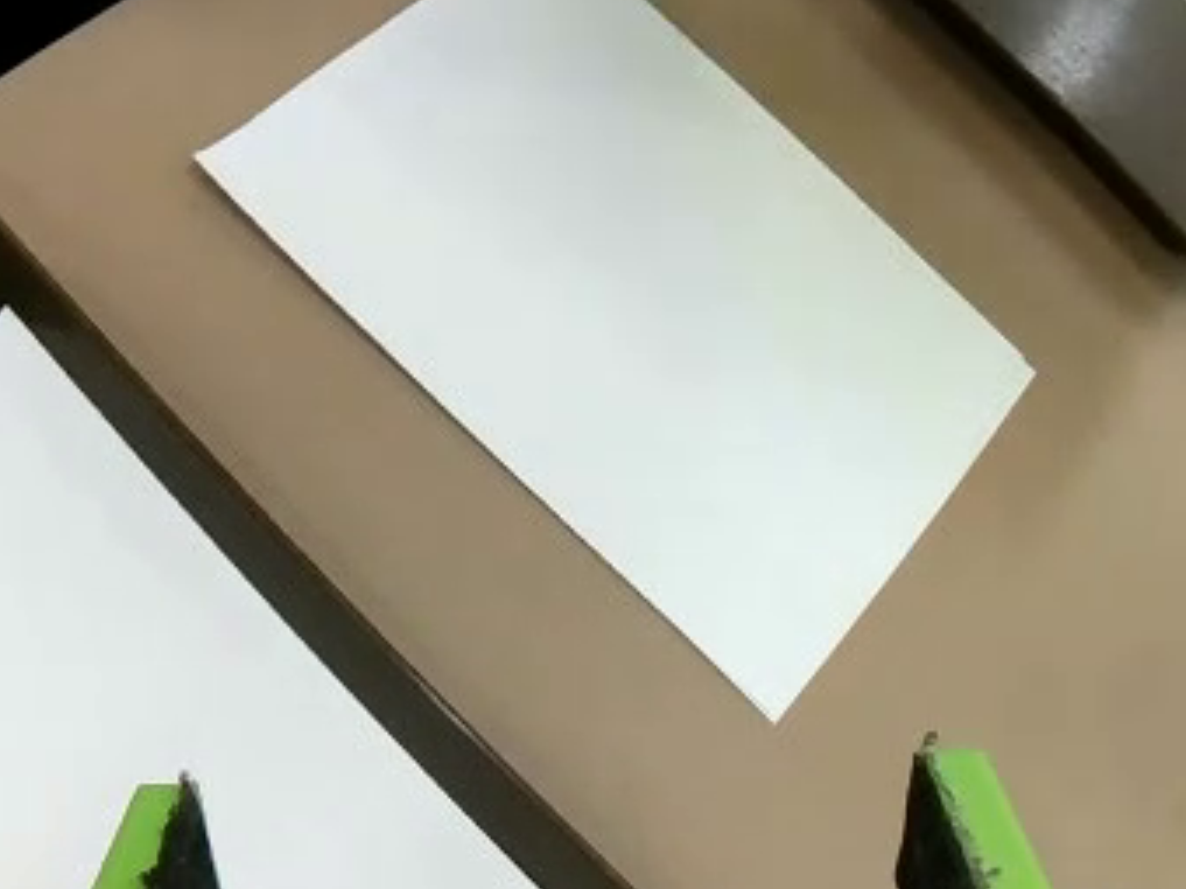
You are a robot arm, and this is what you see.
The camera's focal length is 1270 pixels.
How long is it, the paper at 544,201?

approximately 0.299 m

